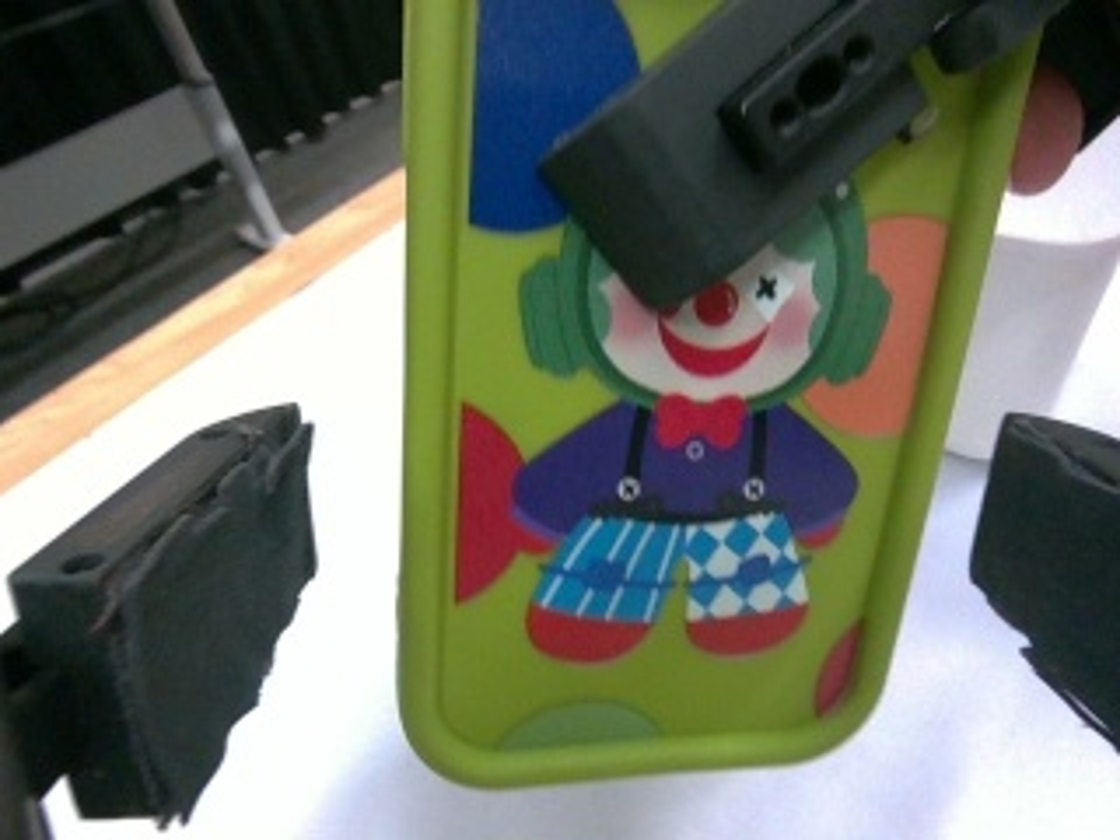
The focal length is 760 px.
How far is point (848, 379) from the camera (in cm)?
9.6
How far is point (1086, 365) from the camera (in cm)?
29.0
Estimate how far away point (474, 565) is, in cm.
9.4
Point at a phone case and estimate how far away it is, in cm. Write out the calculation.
Position in the image: (673, 456)
Edge pixels: (407, 391), (949, 398)
Apparent size = √((949 - 407)² + (398 - 391)²) = 542 px
Real size ≈ 6.8 cm
Depth = focal length × real size / apparent size = 760 × 6.8 / 542 = 9.5 cm
